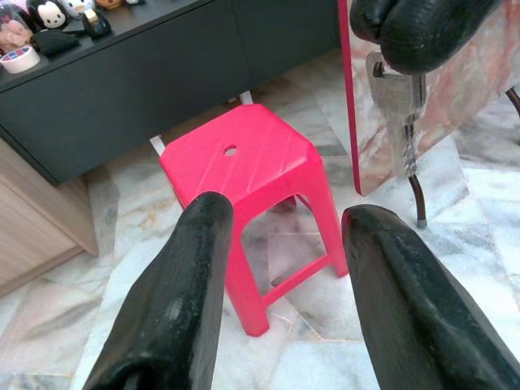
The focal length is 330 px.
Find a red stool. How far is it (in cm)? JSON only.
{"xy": [246, 156], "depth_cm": 64.7}
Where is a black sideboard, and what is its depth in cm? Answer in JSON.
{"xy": [175, 57], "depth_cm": 102.9}
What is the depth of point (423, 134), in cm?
78.4
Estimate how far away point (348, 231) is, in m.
0.101
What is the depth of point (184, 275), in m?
0.061
